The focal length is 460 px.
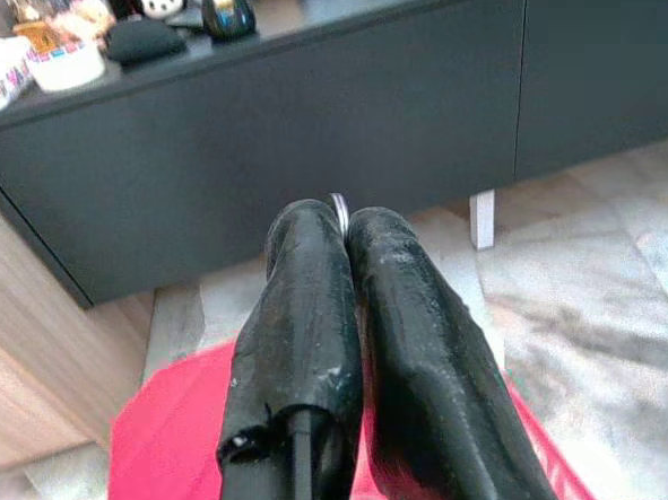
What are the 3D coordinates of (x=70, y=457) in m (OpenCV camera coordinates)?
(-0.477, 0.376, 0.830)

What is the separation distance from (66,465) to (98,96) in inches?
25.80

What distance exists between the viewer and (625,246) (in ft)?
3.04

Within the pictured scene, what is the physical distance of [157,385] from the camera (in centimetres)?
34.5

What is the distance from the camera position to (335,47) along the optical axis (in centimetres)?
60.5

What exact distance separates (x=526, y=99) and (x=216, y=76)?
47.1cm

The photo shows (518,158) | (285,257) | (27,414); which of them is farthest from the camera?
(518,158)

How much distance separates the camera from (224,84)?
1.993 feet

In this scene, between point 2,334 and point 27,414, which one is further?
point 27,414

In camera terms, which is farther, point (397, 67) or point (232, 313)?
point (232, 313)

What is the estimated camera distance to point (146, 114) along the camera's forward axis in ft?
2.00

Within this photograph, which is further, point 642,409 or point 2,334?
point 642,409

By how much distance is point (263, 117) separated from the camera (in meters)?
0.65

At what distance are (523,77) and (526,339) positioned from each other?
450 millimetres

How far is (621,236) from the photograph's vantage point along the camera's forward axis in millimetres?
948

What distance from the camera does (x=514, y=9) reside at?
621 mm

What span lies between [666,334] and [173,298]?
1010 mm

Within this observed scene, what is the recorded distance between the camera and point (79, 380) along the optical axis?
724mm

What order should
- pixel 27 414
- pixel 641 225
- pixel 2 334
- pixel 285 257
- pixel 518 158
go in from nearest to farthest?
1. pixel 285 257
2. pixel 2 334
3. pixel 27 414
4. pixel 518 158
5. pixel 641 225

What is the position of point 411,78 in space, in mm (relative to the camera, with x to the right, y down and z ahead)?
(112, -248, 651)

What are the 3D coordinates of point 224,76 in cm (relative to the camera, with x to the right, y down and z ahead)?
(-14.7, -23.3, 60.1)

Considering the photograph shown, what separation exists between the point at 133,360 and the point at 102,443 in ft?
0.60

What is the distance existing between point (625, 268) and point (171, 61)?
2.900 feet
